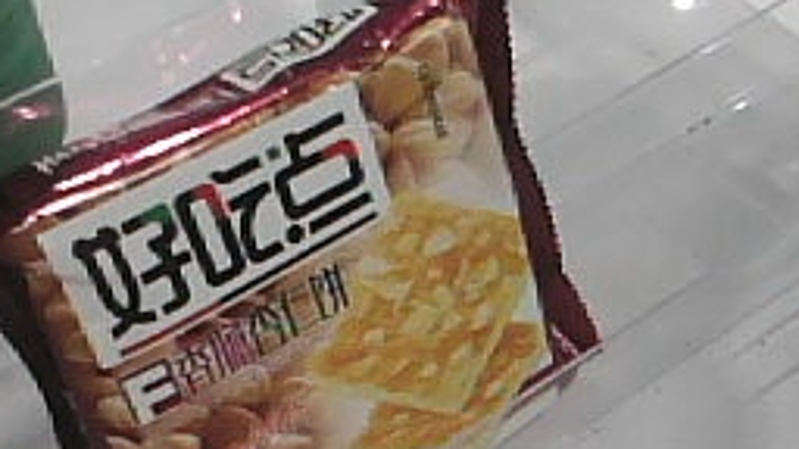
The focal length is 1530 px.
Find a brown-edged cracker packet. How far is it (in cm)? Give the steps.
Position in the image: (279, 294)
Edge pixels: (53, 416), (532, 167)
Size in the image = sqrt((532 - 53)**2 + (416 - 167)**2) = 540 px
Physical size ~ 13.5 cm
Distance from the camera = focal length * physical size / size in the image = 1530 * 13.5 / 540 = 38.2 cm
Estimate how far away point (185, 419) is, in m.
0.36
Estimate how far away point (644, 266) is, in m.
0.48
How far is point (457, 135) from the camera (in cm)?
37.2
